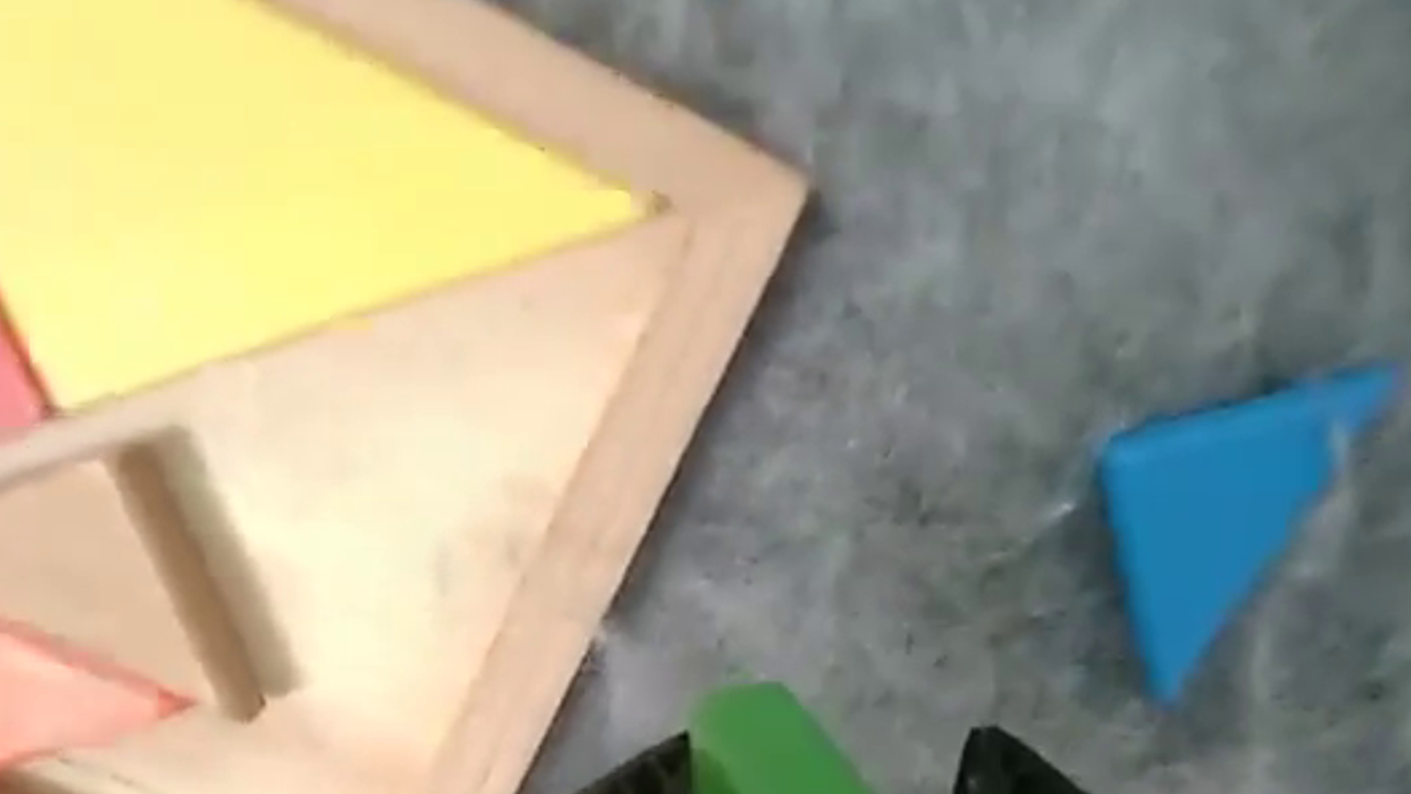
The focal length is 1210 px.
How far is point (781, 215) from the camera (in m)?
0.138
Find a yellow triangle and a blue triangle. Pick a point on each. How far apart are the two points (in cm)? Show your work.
Yellow triangle: pixel (191, 181), depth ≈ 13.5 cm
Blue triangle: pixel (1211, 489), depth ≈ 14.8 cm
Gap in the image plane ≈ 12.2 cm
Depth gap = 14.8 - 13.5 = 1.3 cm
Distance = √(gap in the image plane² + depth gap²) = √(12.2² + 1.3²) = 12.3 cm
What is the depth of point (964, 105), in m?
0.143
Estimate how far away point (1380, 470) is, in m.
0.157
